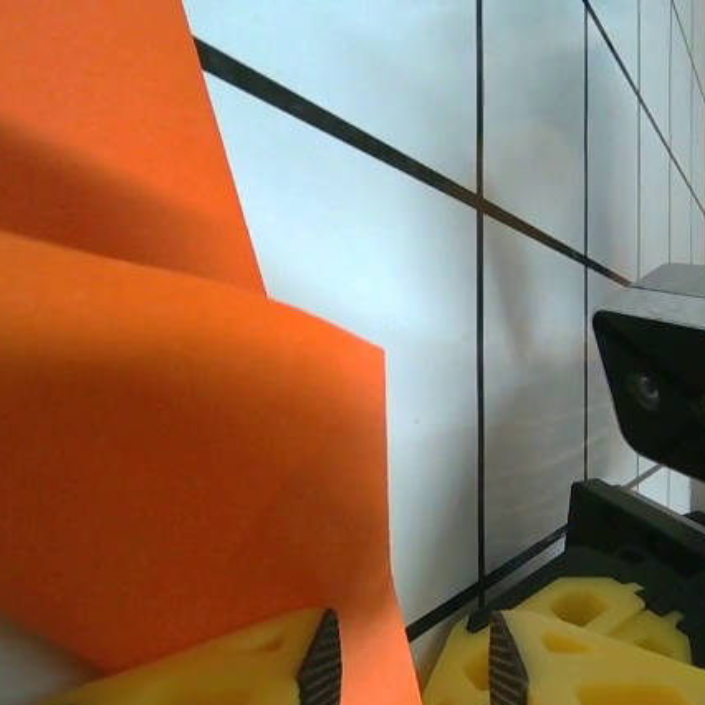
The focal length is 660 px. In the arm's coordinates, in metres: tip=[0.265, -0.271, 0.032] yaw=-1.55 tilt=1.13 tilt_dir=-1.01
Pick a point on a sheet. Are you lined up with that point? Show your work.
Sheet: at (128, 464)
Going straight down, the gripper lands at: (281, 613)
Error right in the picture ~ -0.034 m
Error up in the picture ~ 0.027 m
Picture right, in the arm's axes = (cos(yaw), sin(yaw)) = (cos(-1.55), sin(-1.55)) = (0.021, -1.000)
Picture up, in the arm's axes = (-sin(yaw), cos(yaw)) = (1.000, 0.021)
Move = error right * picture right + error up * picture up = -0.034 * (0.021, -1.000) + 0.027 * (1.000, 0.021) = (0.026, 0.035) m
Target = tip + move = (0.265, -0.271) + (0.026, 0.035) = (0.291, -0.236) m
Distance to move = sqrt(0.026**2 + 0.035**2) = 0.044 m
Lined up (within 0.02 m)? 0.044 >= 0.02, so no
